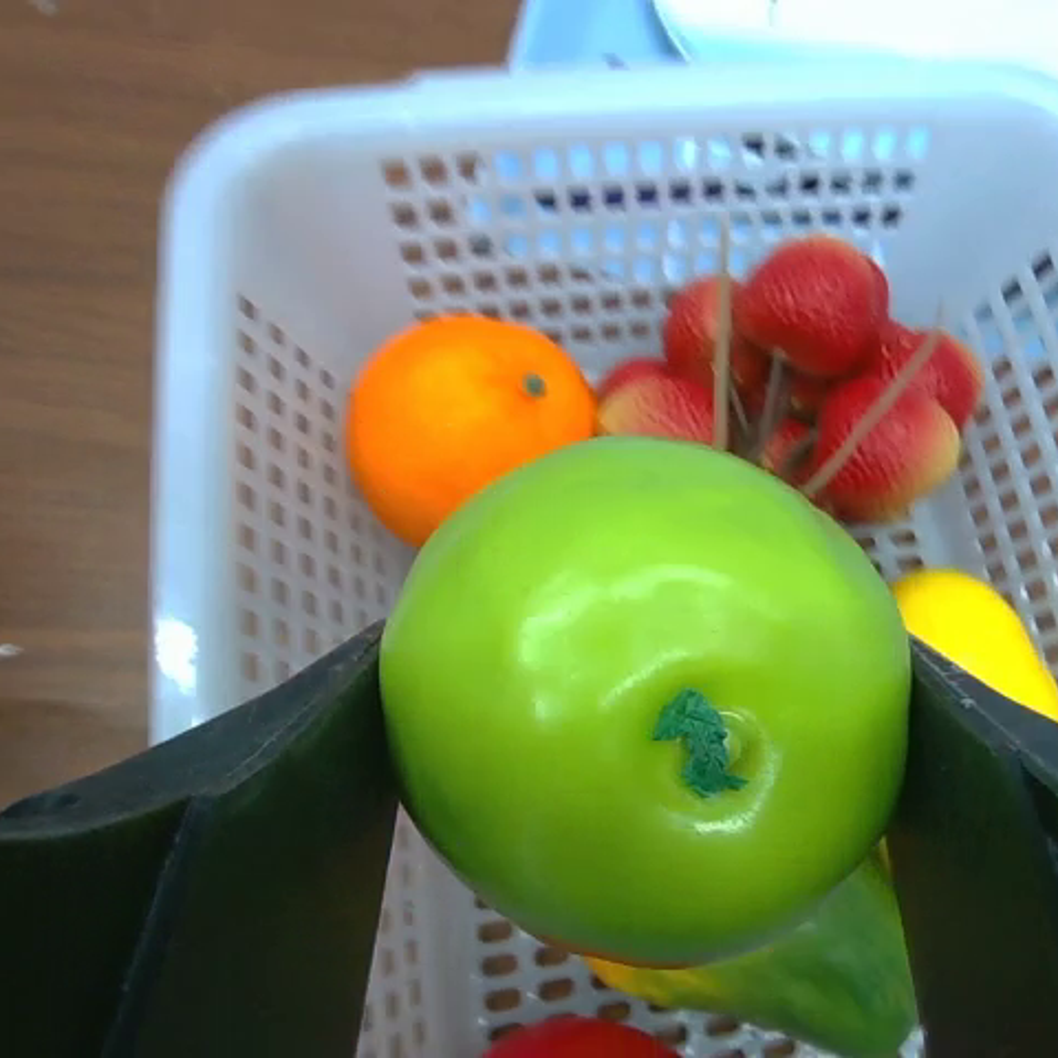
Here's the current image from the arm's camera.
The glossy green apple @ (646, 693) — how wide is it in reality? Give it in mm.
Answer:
I'd estimate 69 millimetres.
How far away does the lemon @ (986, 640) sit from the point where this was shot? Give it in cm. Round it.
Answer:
Maybe 24 centimetres.
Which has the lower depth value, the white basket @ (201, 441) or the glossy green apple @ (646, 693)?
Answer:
The glossy green apple is nearer the lens.
